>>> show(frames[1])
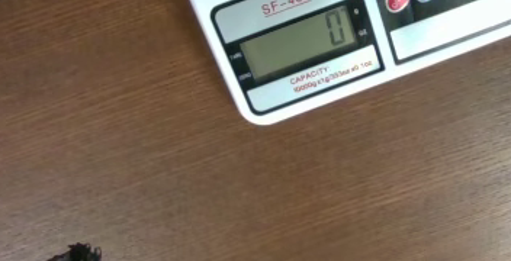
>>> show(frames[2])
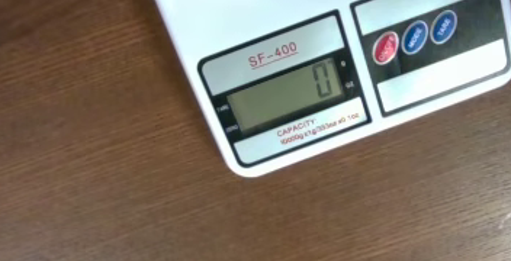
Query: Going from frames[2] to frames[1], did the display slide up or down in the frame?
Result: Up
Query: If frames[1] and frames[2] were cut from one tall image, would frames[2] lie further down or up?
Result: Up
